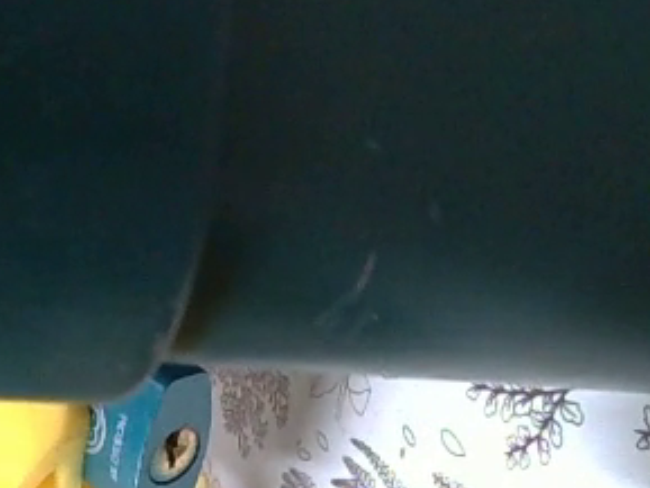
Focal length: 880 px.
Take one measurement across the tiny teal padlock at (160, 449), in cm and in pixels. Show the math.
Actual span ≈ 1.6 cm
Endpoints: (89, 440), (203, 455)
Span in the image = √((203 − 89)² + (455 − 440)²) = 115 px
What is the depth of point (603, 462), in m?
0.11
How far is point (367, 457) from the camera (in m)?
0.17
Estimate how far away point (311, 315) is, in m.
0.05
